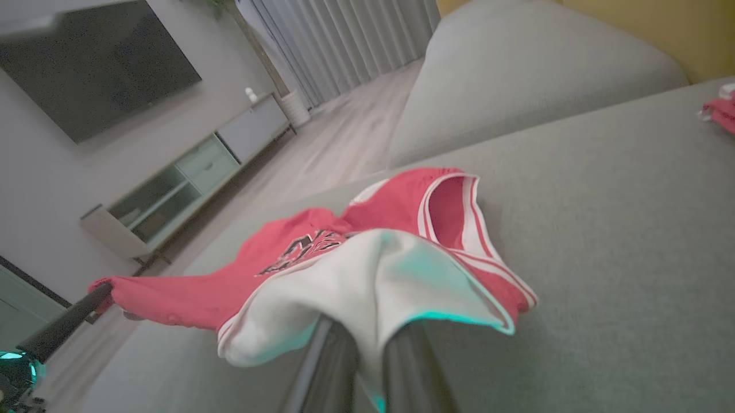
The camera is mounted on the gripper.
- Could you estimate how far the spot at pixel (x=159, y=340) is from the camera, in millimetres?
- 432 mm
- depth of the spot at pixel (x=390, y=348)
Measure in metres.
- 0.065 m
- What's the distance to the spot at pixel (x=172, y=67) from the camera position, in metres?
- 2.292 m
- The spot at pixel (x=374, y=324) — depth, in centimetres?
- 7.3 cm
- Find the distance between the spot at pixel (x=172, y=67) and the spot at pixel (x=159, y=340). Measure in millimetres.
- 2736 mm
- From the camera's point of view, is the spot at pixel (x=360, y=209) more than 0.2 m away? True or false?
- true
